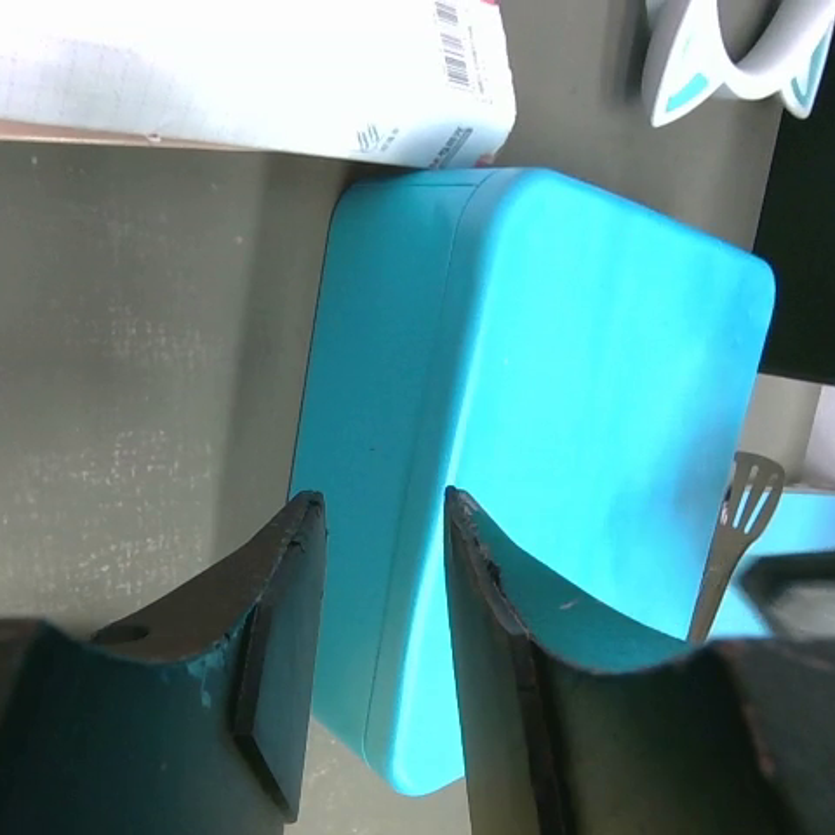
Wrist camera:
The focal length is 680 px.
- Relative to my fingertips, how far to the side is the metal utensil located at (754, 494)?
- right: 257 mm
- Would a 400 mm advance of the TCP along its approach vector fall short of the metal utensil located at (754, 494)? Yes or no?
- no
